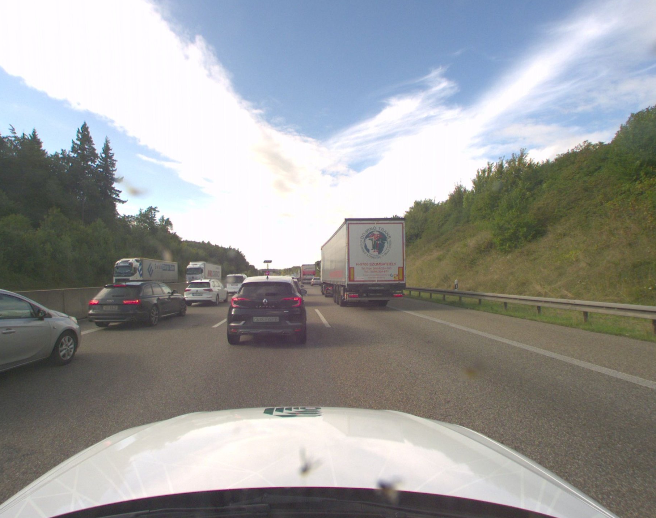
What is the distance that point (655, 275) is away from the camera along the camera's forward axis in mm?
13958

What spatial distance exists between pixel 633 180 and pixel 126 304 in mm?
27668

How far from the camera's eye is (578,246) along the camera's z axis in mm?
21306

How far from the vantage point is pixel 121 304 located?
9.77 meters

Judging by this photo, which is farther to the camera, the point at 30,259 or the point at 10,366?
the point at 30,259

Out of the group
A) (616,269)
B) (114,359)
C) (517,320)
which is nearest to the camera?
(114,359)

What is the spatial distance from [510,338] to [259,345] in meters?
5.85

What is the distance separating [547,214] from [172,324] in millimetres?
28693

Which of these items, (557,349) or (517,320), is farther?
(517,320)

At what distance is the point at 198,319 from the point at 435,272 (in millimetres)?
27984

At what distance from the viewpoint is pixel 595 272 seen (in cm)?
1688

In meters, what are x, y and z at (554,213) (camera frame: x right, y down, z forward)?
(16.42, -3.21, 28.19)

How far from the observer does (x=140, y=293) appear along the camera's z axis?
10.1 metres

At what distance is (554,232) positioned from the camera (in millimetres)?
25059

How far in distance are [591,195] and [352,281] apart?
21.2 m

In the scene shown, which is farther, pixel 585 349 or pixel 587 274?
pixel 587 274

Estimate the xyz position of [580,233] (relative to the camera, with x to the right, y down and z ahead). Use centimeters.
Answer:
(1482, -142, 2299)

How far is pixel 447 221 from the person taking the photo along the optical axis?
56878 mm

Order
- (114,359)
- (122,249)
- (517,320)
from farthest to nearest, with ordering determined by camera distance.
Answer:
1. (122,249)
2. (517,320)
3. (114,359)

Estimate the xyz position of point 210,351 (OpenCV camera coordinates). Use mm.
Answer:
(-2417, 1866, 6845)

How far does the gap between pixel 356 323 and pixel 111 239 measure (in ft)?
216

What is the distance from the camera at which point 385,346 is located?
7.73m

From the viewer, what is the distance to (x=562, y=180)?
3429cm
